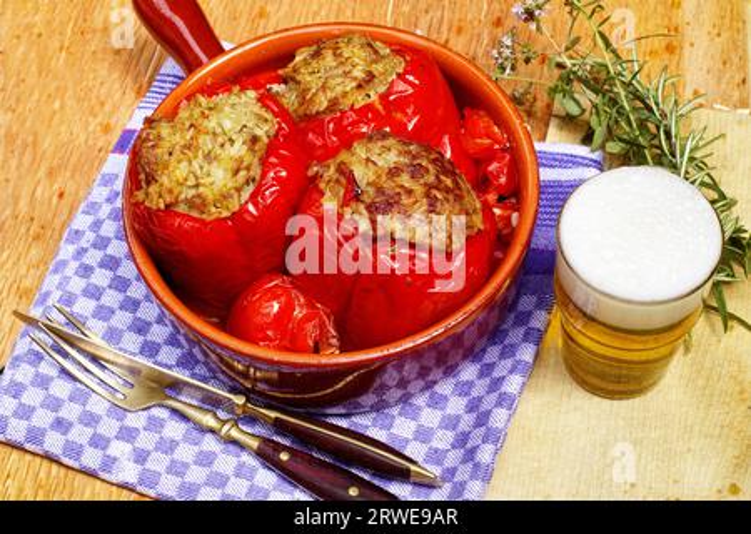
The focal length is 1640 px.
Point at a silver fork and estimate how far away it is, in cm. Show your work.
Pixel: (226, 428)
Edge pixels: (29, 334), (396, 498)
Size in pixels = sqrt((396 - 29)**2 + (498 - 334)**2) = 402 px
Physical size ~ 17.8 cm
Depth = focal length * physical size / size in pixels = 1640 * 17.8 / 402 = 72.6 cm
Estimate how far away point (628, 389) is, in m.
0.739
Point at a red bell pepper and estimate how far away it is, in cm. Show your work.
Pixel: (236, 234)
Edge pixels: (181, 296), (296, 129)
Size in pixels = sqrt((296 - 181)**2 + (296 - 129)**2) = 203 px
Physical size ~ 8.8 cm
Depth = focal length * physical size / size in pixels = 1640 * 8.8 / 203 = 71.1 cm
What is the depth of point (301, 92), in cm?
73.5
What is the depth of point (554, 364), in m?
0.761
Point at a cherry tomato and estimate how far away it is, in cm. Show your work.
Pixel: (282, 317)
Edge pixels: (236, 302), (337, 337)
Size in pixels = sqrt((337 - 236)**2 + (337 - 302)**2) = 107 px
Physical size ~ 4.7 cm
Depth = focal length * physical size / size in pixels = 1640 * 4.7 / 107 = 72.0 cm
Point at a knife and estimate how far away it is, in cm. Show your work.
Pixel: (244, 408)
Edge pixels: (14, 314), (441, 484)
Size in pixels = sqrt((441 - 14)**2 + (484 - 314)**2) = 460 px
Physical size ~ 20.3 cm
Depth = focal length * physical size / size in pixels = 1640 * 20.3 / 460 = 72.4 cm
